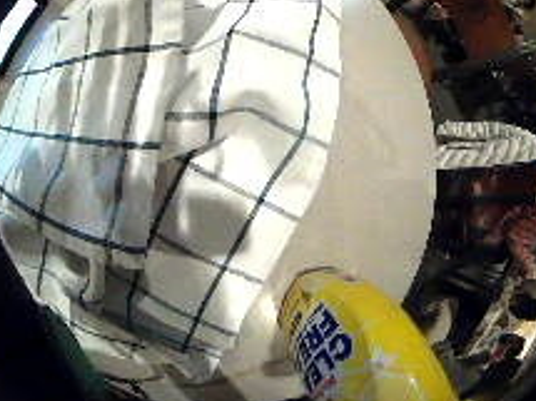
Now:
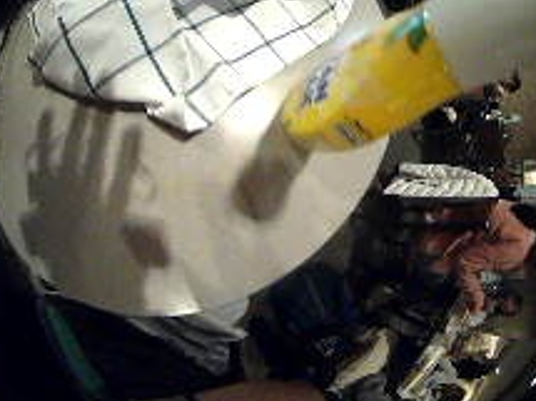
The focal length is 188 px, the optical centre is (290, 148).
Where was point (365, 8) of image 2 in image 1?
[365, 27]
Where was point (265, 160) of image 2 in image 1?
[282, 358]
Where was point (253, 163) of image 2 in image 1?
[272, 362]
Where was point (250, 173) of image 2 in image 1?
[273, 366]
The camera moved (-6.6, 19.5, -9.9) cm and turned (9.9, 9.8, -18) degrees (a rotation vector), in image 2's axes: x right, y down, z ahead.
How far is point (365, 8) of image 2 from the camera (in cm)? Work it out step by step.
Same point in image 1: (365, 27)
Lens distortion: too large to triangulate
Depth ~ 28.2 cm
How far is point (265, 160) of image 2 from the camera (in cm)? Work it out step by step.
Same point in image 1: (282, 358)
Lens distortion: too large to triangulate
Depth ~ 17.1 cm
